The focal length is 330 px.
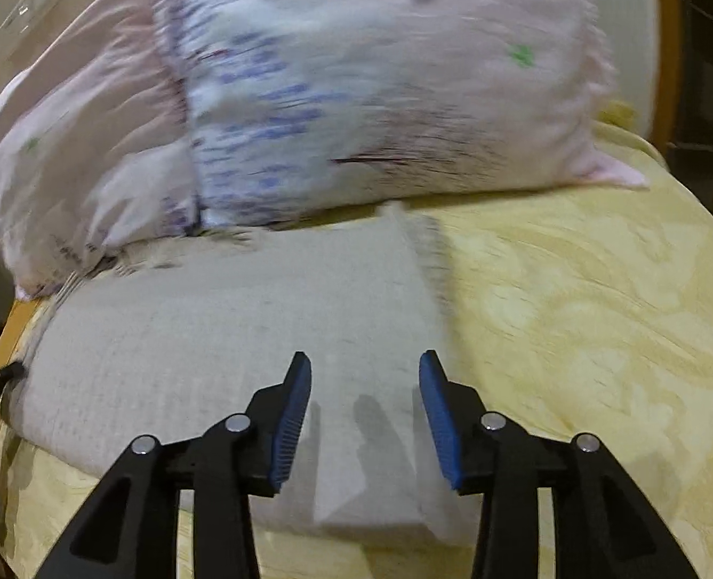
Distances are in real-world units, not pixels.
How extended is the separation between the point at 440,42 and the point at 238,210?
23.3 cm

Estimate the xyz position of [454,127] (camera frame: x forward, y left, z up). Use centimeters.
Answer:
(23.0, -7.8, 12.9)

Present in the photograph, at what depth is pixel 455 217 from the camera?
27.2 centimetres

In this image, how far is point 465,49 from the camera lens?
191 millimetres

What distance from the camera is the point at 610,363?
0.153 m

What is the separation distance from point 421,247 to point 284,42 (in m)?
0.199

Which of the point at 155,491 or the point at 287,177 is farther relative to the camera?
the point at 287,177

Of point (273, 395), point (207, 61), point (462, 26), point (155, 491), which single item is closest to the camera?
point (155, 491)

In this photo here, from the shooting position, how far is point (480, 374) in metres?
0.178

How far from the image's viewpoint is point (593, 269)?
20.1 cm

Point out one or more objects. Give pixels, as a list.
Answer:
- sweater (217, 338)

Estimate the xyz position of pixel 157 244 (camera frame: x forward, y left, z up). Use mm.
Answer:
(327, 232, 50)

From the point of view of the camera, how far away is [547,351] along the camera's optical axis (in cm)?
17.3

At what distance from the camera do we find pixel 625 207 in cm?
23.7

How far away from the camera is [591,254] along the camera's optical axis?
0.693 ft

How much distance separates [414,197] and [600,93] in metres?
0.257

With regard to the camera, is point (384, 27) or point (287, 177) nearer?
point (384, 27)

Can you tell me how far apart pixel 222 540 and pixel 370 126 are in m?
0.263
